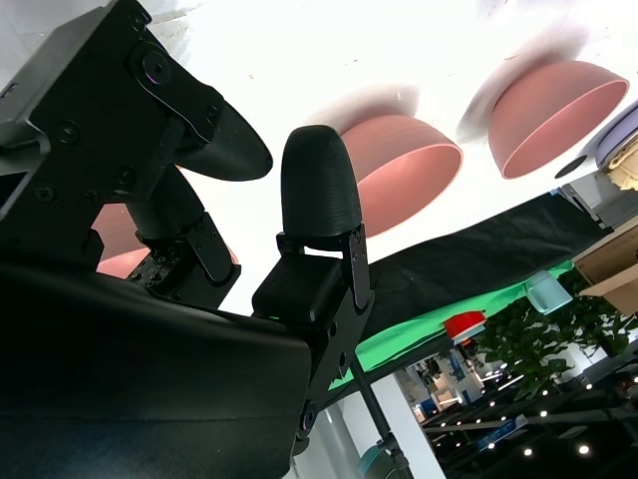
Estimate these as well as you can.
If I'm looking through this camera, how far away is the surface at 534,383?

The camera is 3716 millimetres from the surface at 534,383.

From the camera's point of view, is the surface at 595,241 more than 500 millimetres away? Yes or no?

yes

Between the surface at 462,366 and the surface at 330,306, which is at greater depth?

The surface at 462,366 is further away.

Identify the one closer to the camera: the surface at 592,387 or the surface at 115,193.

The surface at 115,193 is closer to the camera.

